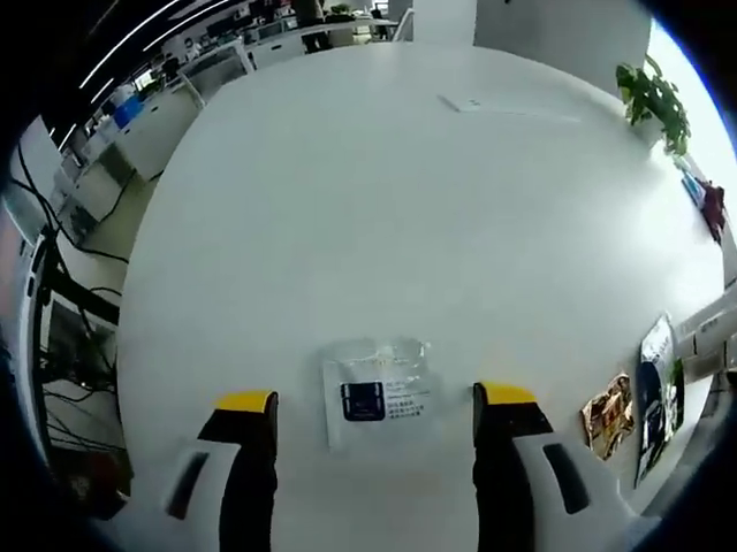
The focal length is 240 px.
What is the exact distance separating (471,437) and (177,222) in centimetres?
31.9

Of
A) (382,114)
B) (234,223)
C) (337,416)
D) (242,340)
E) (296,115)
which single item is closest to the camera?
(337,416)

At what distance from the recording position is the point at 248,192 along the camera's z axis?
0.656 feet

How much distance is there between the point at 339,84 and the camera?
1.021ft

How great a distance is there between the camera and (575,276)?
140 mm

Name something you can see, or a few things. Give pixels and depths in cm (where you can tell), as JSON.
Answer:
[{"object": "clear plastic packet", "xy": [378, 388]}, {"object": "white tabletop", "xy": [380, 194], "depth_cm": 18.3}, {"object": "green-and-white pouch", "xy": [660, 393]}, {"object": "small gold sachet", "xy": [607, 416]}]

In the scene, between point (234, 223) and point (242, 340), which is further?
point (234, 223)

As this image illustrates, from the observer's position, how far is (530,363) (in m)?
0.12

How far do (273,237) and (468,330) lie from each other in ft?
0.49

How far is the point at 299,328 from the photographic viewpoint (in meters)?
0.14

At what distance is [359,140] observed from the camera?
22.0cm

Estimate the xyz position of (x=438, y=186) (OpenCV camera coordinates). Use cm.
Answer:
(5.2, -7.2, 18.4)

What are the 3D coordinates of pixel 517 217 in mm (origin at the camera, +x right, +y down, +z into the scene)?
(115, -46, 166)

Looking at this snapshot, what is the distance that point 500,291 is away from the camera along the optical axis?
142 mm

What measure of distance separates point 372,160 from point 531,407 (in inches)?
8.42

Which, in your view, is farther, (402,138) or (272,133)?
(272,133)

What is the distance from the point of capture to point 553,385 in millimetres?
111

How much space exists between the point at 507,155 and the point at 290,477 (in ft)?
1.06
